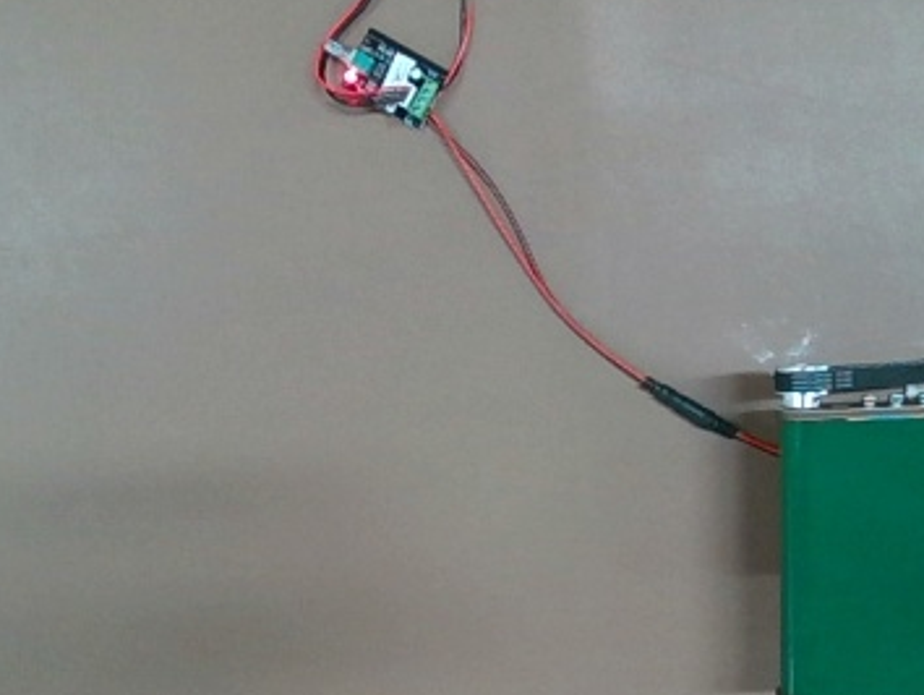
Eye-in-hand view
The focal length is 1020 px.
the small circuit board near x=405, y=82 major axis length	2.1 in
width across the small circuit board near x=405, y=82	1.4 in
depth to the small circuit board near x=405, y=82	21.4 in
